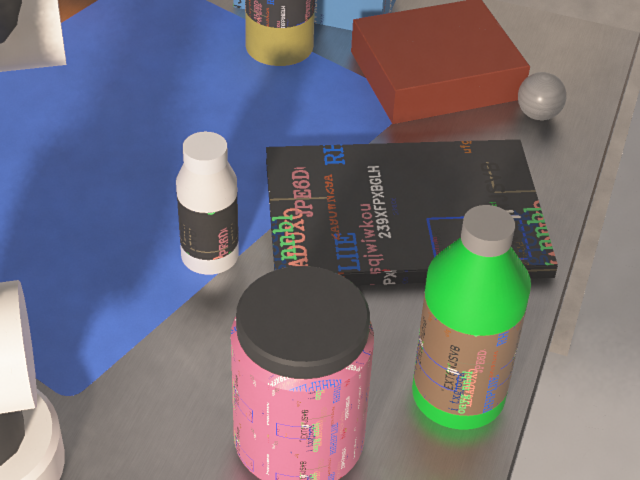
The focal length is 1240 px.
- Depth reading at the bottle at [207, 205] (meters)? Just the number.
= 0.848
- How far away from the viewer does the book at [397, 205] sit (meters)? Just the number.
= 0.936
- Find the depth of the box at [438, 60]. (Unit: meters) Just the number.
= 1.028
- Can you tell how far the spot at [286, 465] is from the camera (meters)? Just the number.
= 0.746
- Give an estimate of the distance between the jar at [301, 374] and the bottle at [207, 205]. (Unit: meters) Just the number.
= 0.199
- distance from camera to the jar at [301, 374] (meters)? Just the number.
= 0.689
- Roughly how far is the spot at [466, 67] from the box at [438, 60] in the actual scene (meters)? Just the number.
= 0.024
